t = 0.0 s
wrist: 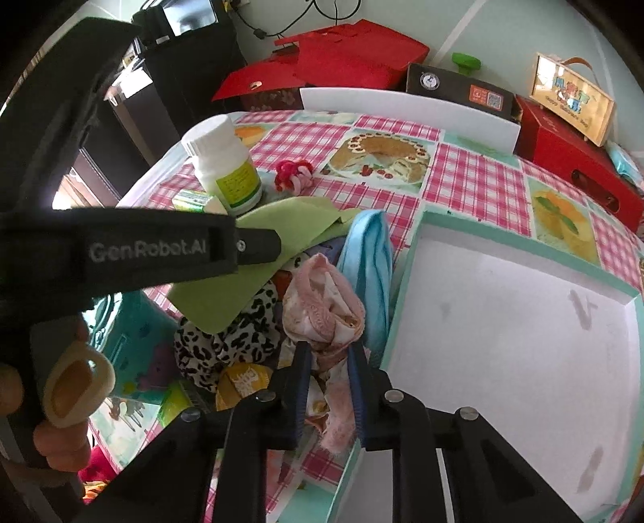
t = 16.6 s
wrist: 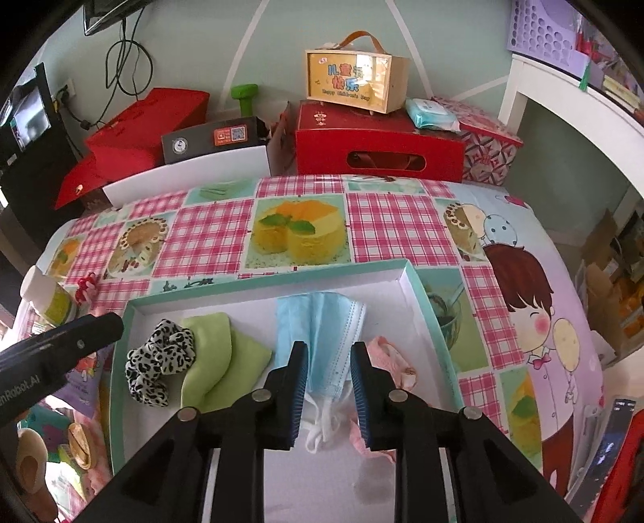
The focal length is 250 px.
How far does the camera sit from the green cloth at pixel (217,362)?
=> The scene depth at the green cloth at pixel (217,362) is 17.3 cm.
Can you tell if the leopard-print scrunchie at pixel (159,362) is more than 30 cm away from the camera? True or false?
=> False
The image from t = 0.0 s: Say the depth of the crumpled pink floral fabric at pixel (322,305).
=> The scene depth at the crumpled pink floral fabric at pixel (322,305) is 11.2 cm.
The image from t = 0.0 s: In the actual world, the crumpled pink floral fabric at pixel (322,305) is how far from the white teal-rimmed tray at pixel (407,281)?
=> The vector from the crumpled pink floral fabric at pixel (322,305) to the white teal-rimmed tray at pixel (407,281) has a length of 6.9 cm.
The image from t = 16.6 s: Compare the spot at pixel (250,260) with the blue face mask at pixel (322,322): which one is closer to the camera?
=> Comparing the spot at pixel (250,260) with the blue face mask at pixel (322,322), the nearer to the camera is the blue face mask at pixel (322,322).
